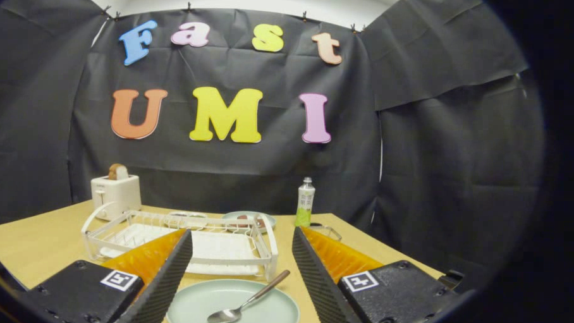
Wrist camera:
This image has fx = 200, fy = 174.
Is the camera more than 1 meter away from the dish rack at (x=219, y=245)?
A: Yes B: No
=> B
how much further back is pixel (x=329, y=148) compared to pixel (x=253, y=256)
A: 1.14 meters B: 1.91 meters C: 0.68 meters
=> C
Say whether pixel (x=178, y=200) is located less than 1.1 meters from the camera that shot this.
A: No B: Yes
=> B
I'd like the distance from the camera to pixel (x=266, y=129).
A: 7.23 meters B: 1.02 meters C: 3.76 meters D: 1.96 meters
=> B
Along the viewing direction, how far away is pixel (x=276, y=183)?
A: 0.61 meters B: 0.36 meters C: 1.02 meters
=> C
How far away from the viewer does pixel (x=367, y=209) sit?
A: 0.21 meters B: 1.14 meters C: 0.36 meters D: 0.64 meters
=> B
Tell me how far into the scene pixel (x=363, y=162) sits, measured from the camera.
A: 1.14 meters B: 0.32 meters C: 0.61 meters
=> A
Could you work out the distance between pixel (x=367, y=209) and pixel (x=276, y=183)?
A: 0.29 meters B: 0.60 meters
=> B
